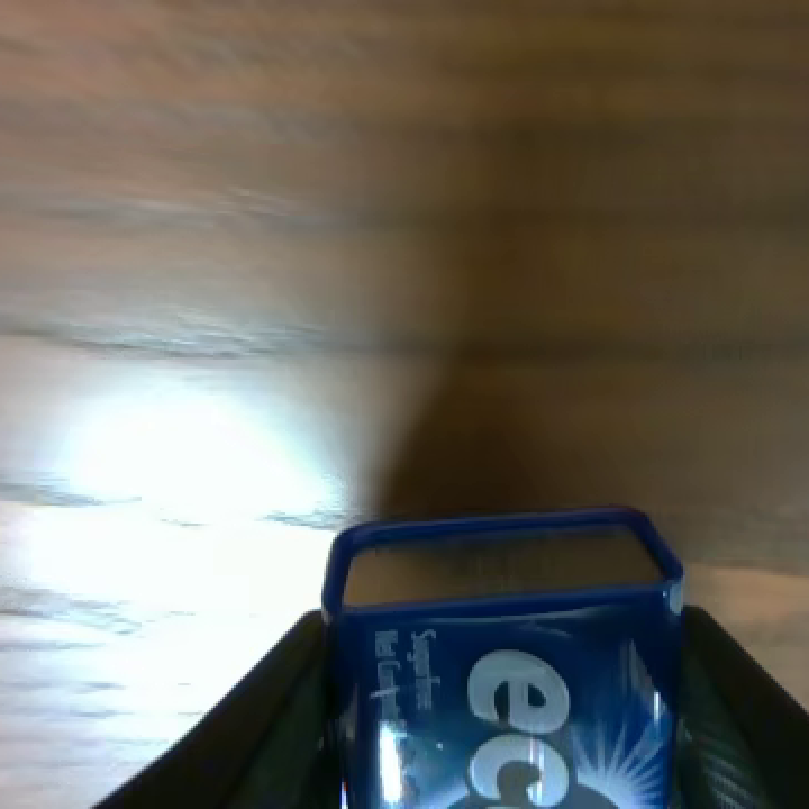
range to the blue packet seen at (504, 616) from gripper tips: 0.021 m.
